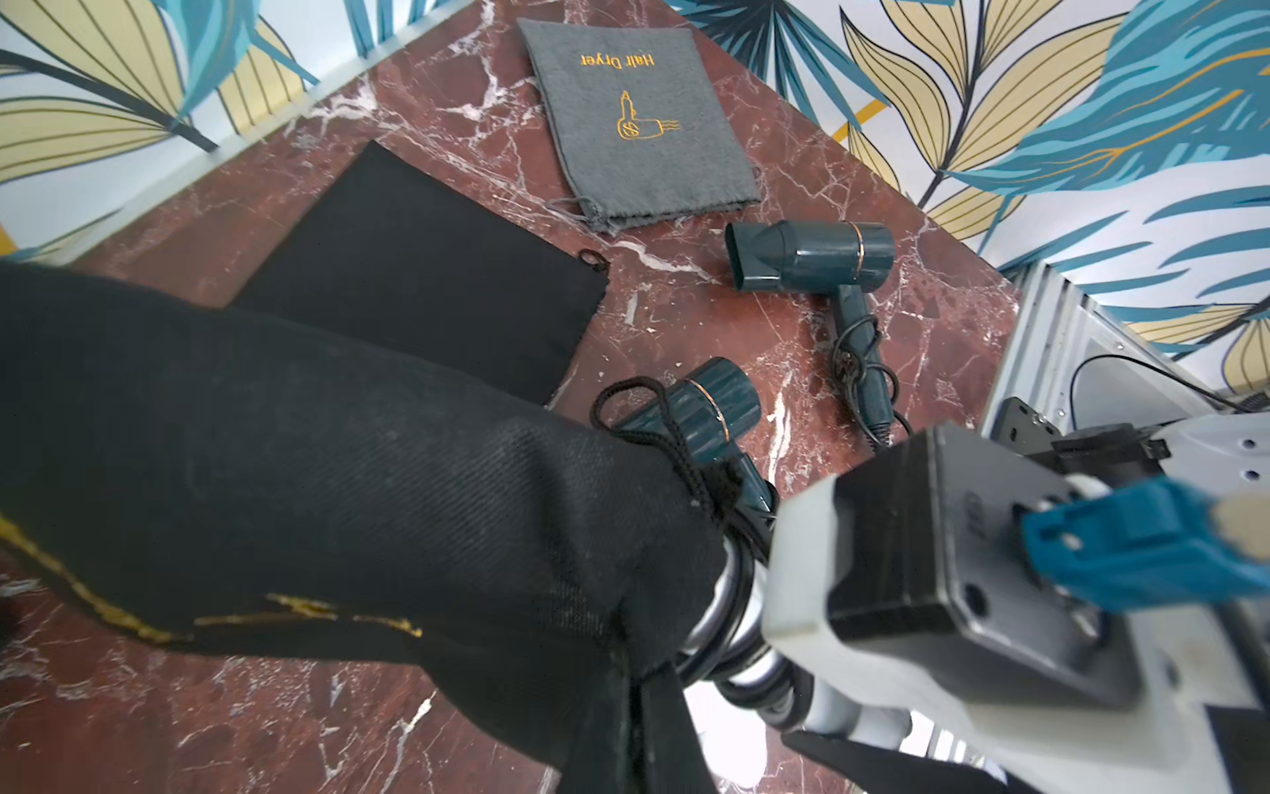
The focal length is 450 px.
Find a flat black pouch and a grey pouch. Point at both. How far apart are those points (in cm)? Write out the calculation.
Flat black pouch: pixel (424, 267), depth ≈ 38.2 cm
Grey pouch: pixel (638, 124), depth ≈ 48.9 cm
Difference across the image ≈ 25.5 cm
Depth difference = 48.9 - 38.2 = 10.7 cm
Distance = √(difference across the image² + depth difference²) = √(25.5² + 10.7²) = 27.7 cm
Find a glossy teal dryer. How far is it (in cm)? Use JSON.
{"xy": [711, 413], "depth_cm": 34.1}
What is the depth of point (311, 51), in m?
0.421
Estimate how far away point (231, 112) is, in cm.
39.5
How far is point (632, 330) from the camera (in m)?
0.419
